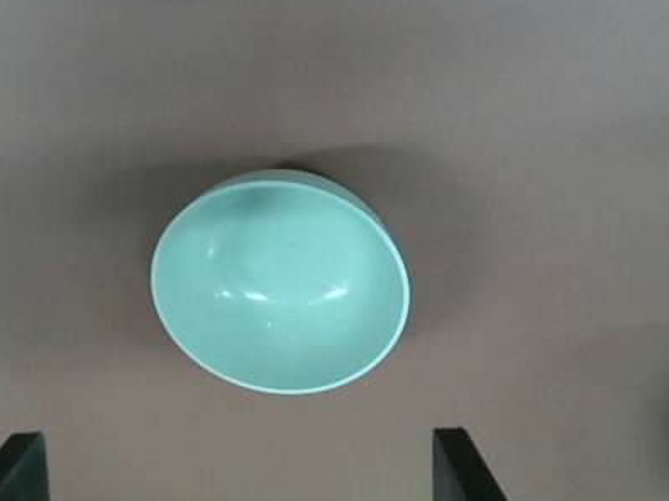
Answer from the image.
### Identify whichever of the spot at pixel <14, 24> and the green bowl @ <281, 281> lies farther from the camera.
The green bowl @ <281, 281>

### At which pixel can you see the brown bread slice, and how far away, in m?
No brown bread slice visible

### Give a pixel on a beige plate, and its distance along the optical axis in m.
No beige plate visible

